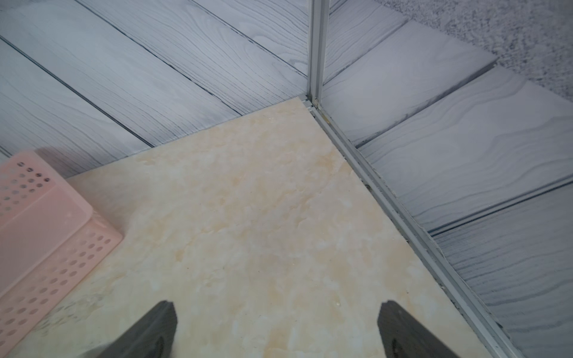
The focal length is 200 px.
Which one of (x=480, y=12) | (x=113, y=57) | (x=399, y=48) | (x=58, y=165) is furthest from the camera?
(x=58, y=165)

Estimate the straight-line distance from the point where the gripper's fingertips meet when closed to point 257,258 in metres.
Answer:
0.238

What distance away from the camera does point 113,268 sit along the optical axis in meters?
0.328

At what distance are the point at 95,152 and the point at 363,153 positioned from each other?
605mm

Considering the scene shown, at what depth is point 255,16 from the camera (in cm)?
39.0

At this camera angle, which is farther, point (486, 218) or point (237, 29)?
point (237, 29)

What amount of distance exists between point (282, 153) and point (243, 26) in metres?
0.243

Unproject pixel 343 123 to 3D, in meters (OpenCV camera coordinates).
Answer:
(0.149, -0.145, 0.502)

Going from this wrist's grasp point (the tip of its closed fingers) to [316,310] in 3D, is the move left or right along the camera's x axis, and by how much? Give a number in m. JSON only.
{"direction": "right", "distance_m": 0.045}

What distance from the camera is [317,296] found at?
0.948 feet

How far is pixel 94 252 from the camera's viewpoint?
320mm

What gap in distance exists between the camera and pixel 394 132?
0.375 metres

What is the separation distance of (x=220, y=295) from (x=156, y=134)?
377mm

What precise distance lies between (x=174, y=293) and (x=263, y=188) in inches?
8.27

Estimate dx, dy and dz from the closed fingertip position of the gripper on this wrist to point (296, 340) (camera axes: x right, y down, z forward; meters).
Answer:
(0.016, 0.141, 0.171)

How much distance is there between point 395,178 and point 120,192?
1.816 feet

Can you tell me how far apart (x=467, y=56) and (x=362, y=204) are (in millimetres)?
229

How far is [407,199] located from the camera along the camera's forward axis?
389mm

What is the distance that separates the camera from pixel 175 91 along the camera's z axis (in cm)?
42.7

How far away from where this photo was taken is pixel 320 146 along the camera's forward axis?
42.8 centimetres

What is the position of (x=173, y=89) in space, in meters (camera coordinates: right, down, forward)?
(-0.233, -0.189, 0.423)

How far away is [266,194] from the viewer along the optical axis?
379 mm

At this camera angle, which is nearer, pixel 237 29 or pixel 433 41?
pixel 433 41

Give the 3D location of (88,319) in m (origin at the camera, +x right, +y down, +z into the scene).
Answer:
(-0.286, 0.182, 0.293)

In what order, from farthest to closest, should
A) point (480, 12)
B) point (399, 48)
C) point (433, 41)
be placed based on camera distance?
point (399, 48)
point (433, 41)
point (480, 12)

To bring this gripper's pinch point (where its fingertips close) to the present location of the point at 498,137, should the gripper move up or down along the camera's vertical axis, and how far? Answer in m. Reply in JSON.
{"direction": "up", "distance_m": 0.107}

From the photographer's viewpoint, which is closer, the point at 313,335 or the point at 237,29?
the point at 313,335
